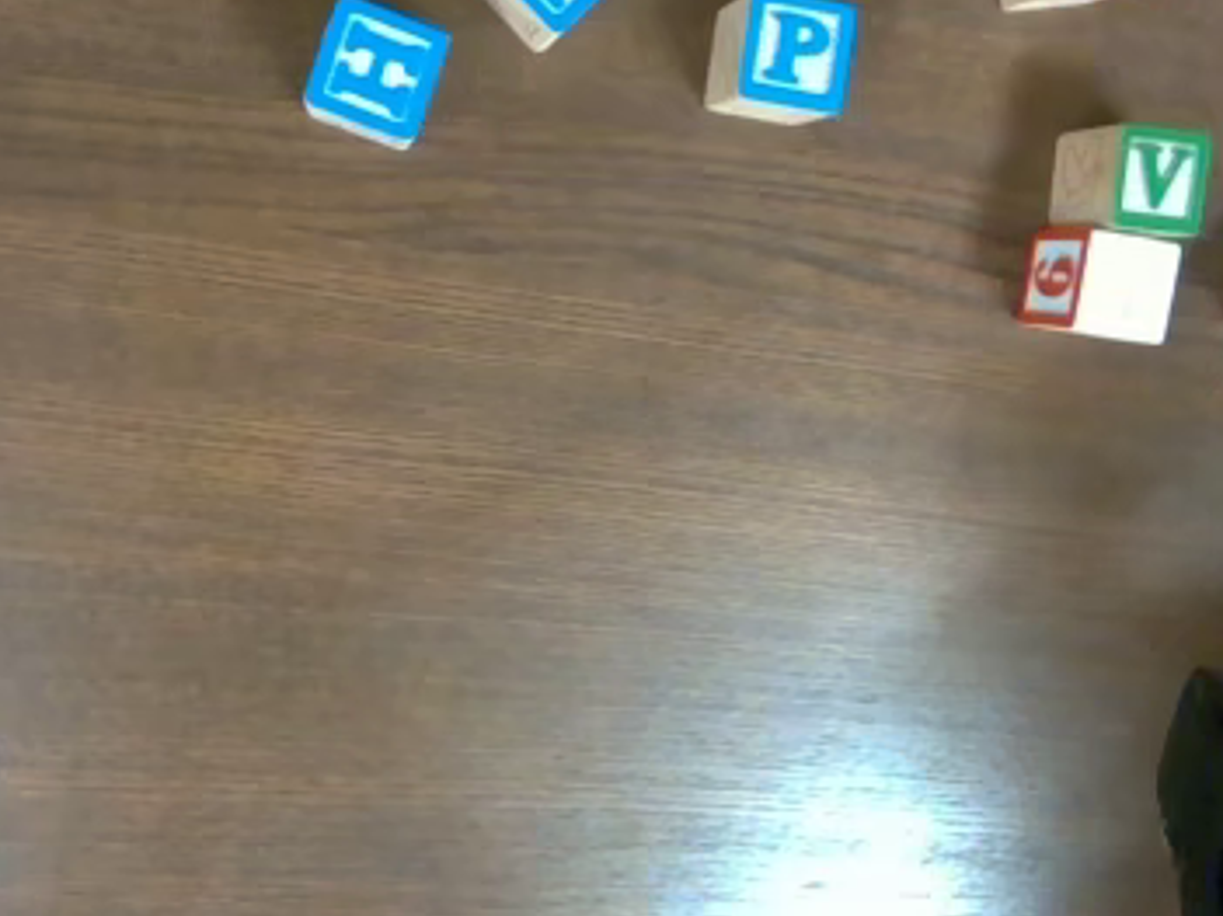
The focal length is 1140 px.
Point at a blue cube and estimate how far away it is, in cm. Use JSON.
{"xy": [385, 50], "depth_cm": 29.1}
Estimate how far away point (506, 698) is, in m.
0.344
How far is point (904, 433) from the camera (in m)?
0.357
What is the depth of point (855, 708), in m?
0.363
